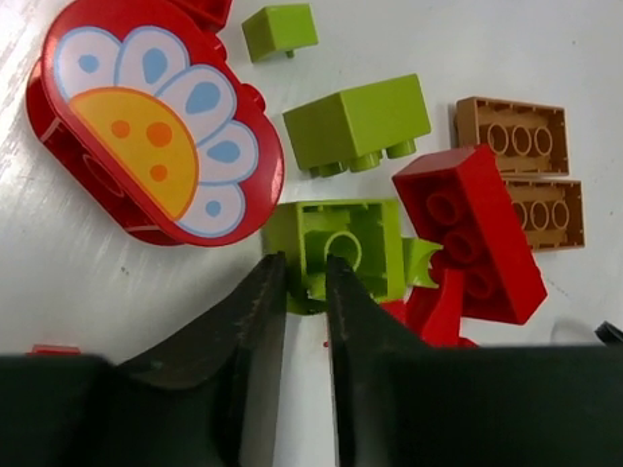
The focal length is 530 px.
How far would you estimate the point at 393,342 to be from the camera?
8.6 centimetres

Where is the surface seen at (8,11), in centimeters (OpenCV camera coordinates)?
(-7.4, -5.4, 12.6)

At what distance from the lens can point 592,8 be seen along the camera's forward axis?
0.906ft

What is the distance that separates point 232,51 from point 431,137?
0.285 feet

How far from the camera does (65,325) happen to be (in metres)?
0.13

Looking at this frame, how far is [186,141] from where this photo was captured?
11.9cm

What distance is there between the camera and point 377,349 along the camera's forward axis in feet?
0.27

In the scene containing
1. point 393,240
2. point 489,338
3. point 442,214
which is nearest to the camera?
point 393,240

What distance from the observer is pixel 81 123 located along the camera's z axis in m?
0.11

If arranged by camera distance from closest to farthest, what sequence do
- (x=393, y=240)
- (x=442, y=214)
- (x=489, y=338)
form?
1. (x=393, y=240)
2. (x=442, y=214)
3. (x=489, y=338)

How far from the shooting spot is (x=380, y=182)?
0.19m

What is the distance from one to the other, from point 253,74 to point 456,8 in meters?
0.10

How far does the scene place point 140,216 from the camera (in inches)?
4.91

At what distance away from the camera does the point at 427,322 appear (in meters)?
0.18

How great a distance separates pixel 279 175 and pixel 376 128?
0.117 ft

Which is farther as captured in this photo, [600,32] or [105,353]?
[600,32]

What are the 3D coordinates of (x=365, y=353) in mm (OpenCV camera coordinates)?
(8, 18, 82)

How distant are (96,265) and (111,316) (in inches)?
0.55

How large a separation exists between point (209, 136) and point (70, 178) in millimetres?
40

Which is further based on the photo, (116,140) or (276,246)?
(276,246)

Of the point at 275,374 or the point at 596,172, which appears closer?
the point at 275,374

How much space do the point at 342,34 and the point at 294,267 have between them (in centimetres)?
8.8

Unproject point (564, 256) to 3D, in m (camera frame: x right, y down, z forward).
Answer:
(0.124, 0.011, 0.254)
